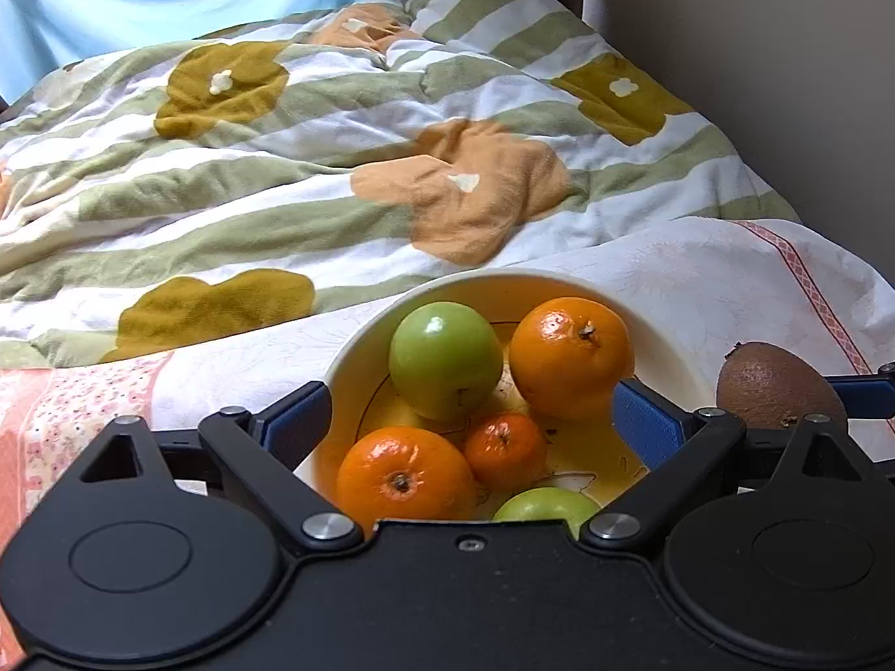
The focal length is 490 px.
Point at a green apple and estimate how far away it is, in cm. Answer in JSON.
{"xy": [444, 352], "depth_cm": 20.9}
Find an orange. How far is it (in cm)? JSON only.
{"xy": [571, 352], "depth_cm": 21.1}
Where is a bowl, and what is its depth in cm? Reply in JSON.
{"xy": [589, 461], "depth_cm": 22.6}
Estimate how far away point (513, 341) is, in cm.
22.9
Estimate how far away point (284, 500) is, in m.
0.067
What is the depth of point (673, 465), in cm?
7.7
